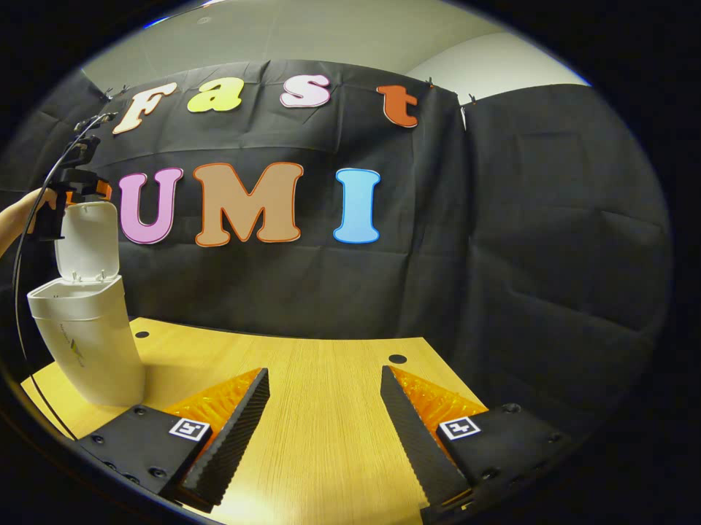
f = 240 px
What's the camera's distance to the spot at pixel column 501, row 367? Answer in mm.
~727 millimetres
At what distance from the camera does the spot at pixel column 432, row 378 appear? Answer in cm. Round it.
~55 centimetres
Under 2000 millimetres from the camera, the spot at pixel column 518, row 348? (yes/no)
yes
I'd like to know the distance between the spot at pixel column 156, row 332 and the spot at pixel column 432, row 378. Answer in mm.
~902 millimetres
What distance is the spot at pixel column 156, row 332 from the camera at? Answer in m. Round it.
~0.59 metres
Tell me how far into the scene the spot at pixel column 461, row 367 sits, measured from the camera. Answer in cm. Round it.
~88 centimetres
